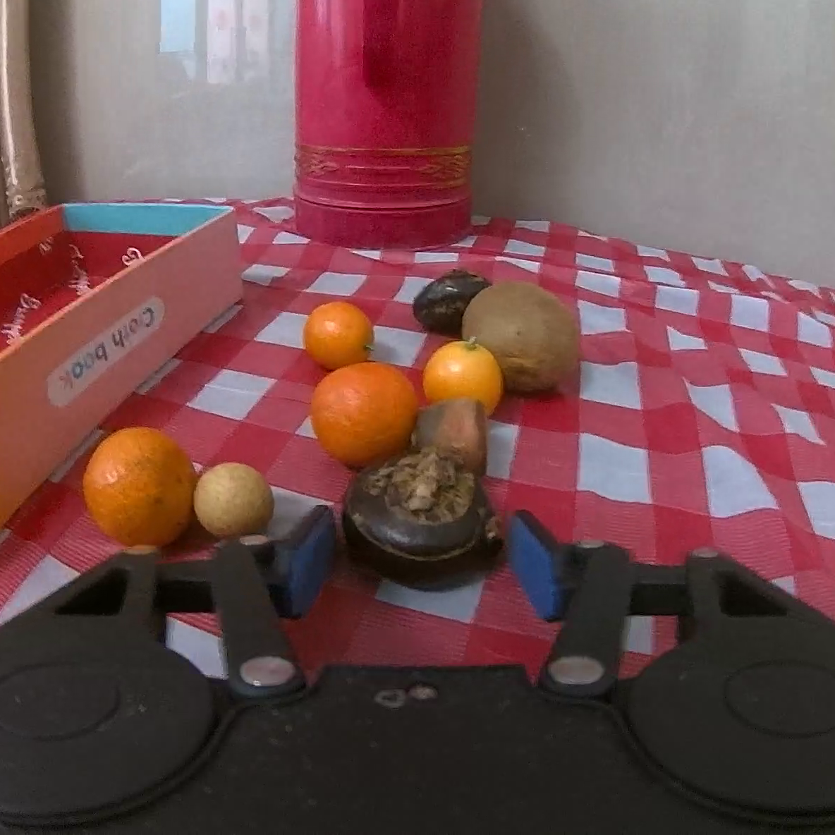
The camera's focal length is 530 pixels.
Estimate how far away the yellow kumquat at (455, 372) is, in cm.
21.2
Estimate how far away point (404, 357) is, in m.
0.260
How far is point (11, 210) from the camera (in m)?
0.526
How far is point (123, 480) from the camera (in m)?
0.135
